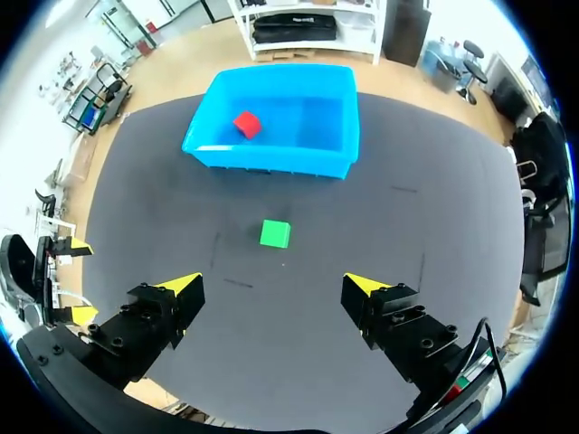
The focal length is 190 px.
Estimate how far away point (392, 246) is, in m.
0.221
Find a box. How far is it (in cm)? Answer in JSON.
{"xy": [275, 233], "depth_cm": 22.6}
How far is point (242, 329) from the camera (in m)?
0.233
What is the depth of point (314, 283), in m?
0.231
